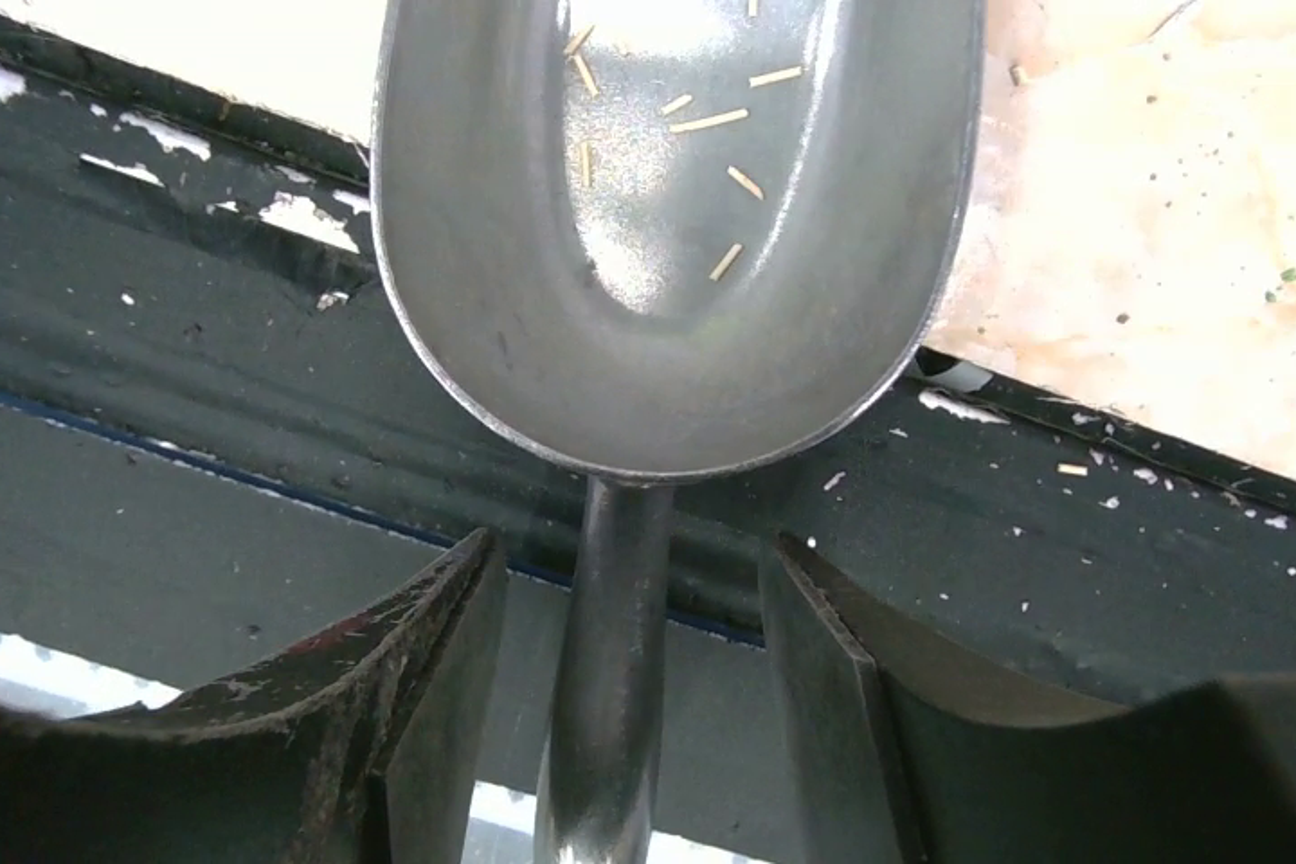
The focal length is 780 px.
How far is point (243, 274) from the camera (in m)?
0.147
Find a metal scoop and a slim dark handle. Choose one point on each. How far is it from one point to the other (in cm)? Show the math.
Metal scoop: at (670, 170), depth ~ 14.1 cm
Slim dark handle: at (596, 792), depth ~ 12.3 cm
Offset in the image plane ~ 10.5 cm
Depth offset = 14.1 - 12.3 = 1.8 cm
Total distance = sqrt(offset in the image plane**2 + depth offset**2) = sqrt(10.5**2 + 1.8**2) = 10.7 cm
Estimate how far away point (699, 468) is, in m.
0.109
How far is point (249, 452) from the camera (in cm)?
15.7
